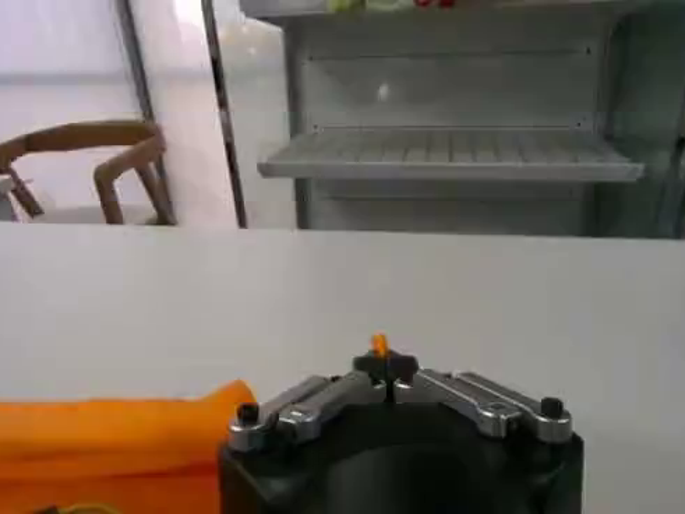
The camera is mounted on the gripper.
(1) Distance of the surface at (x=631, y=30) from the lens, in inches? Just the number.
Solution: 43.4
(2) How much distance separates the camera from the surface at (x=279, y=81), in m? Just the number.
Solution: 1.324
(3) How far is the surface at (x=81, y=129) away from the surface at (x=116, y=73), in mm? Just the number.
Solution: 284
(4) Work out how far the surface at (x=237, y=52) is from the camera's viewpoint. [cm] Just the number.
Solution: 107.4
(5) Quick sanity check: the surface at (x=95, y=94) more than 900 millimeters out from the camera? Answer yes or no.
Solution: yes
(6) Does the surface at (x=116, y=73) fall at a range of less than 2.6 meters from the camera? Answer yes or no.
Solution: yes
